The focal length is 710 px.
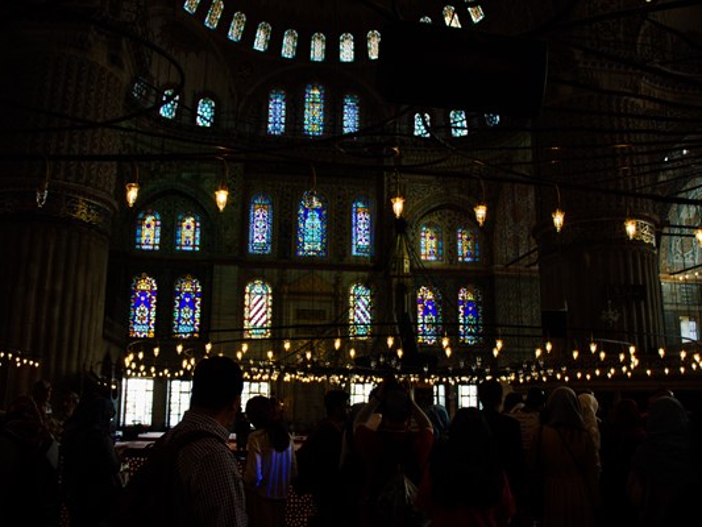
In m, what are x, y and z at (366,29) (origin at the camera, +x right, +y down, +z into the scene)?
(0.72, -10.70, 32.59)

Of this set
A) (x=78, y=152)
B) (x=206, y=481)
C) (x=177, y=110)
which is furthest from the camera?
(x=177, y=110)

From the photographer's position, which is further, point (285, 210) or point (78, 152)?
point (285, 210)

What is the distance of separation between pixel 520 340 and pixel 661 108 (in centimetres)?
1130

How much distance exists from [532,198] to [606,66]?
8479 mm

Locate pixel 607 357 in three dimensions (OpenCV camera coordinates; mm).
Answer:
(7059, 2589, 19718)

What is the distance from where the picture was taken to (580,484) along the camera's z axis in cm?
537

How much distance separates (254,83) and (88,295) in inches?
604

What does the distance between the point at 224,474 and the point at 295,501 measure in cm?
563

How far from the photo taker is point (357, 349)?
2962 centimetres

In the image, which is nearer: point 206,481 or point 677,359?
point 206,481

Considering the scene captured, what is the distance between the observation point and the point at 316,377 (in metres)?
26.7

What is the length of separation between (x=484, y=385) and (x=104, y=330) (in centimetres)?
1917

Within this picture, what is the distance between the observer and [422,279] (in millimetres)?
31089

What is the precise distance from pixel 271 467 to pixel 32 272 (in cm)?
1492

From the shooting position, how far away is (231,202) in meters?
30.0

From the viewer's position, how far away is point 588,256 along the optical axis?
67.4 ft

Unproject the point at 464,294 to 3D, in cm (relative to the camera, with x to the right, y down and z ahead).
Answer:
(493, 135, 3113)

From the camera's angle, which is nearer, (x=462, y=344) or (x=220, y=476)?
(x=220, y=476)

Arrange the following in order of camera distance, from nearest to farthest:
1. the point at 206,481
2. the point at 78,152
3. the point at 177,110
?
the point at 206,481
the point at 78,152
the point at 177,110

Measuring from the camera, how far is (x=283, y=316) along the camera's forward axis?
29728mm

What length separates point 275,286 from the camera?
30.0 m

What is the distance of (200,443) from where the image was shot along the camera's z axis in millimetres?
2583
